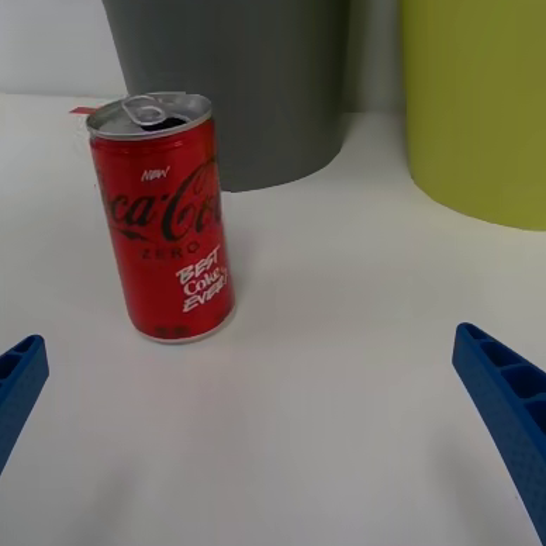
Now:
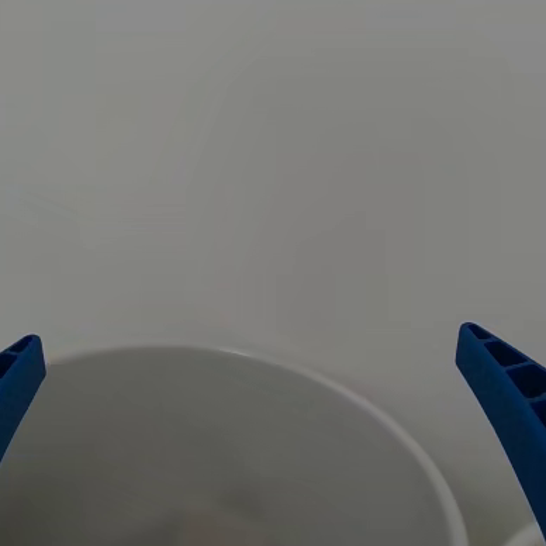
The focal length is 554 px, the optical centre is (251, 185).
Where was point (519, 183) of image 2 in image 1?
out of view
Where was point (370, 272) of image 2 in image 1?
out of view
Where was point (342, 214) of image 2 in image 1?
out of view
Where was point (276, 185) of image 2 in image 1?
out of view
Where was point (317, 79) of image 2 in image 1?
out of view
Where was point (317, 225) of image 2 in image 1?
out of view
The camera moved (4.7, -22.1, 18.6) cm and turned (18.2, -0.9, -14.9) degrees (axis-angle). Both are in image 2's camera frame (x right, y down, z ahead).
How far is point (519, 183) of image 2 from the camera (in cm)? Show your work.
Same point in image 1: out of view, so can't triangulate
Depth ~ 25.5 cm
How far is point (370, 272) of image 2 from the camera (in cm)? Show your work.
Same point in image 1: out of view, so can't triangulate
Depth ~ 28.7 cm
